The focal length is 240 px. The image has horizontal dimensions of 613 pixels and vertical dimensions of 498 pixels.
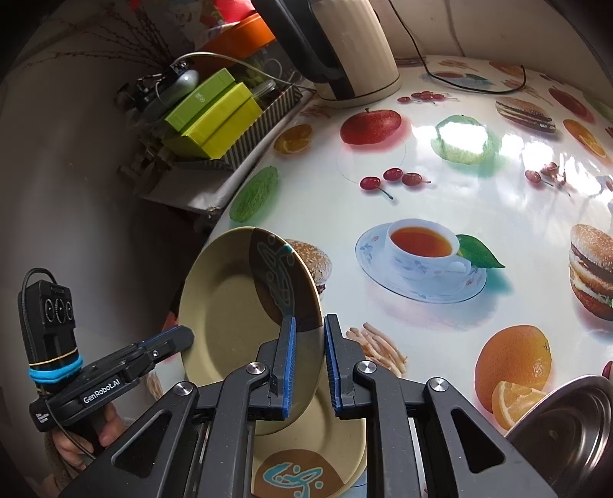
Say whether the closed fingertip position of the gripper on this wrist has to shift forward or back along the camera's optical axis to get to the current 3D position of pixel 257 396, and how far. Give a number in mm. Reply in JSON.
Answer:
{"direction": "back", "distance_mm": 61}

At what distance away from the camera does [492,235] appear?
14.1cm

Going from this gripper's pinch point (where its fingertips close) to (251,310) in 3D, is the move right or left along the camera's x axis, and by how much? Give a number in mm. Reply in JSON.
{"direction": "left", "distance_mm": 38}

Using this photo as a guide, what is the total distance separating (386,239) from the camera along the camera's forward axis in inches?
7.32

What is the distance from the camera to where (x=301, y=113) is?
352 mm

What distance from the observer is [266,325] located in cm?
14.3

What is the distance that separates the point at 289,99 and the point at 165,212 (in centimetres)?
75.6

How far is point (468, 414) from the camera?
0.05 meters

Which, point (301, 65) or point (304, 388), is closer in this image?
point (304, 388)

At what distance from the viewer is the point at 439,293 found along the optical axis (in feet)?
0.48

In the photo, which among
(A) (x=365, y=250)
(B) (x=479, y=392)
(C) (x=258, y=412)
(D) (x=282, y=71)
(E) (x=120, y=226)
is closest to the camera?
(C) (x=258, y=412)

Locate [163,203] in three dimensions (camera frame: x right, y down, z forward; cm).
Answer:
(-37.8, -15.2, 53.0)

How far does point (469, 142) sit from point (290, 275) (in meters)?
0.23

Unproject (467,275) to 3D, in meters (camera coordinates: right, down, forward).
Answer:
(0.117, 0.011, 0.142)

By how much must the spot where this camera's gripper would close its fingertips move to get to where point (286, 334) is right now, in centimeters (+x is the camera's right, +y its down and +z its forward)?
(-1.0, -0.3, -2.7)

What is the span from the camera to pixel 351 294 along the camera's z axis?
0.18 m

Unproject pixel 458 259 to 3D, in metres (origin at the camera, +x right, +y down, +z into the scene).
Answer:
(0.114, -0.001, 0.150)

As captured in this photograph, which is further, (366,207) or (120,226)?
(120,226)

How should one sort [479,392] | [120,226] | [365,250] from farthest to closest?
[120,226] → [365,250] → [479,392]

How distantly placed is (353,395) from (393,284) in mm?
116

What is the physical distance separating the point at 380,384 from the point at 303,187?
232 mm

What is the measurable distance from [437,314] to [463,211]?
8.9cm

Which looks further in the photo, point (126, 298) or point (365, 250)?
point (126, 298)

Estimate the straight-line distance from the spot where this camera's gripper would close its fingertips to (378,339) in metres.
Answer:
0.06

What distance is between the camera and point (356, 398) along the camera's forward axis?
0.215 feet

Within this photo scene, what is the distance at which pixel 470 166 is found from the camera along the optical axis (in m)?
0.17

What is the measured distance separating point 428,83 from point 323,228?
0.979 ft
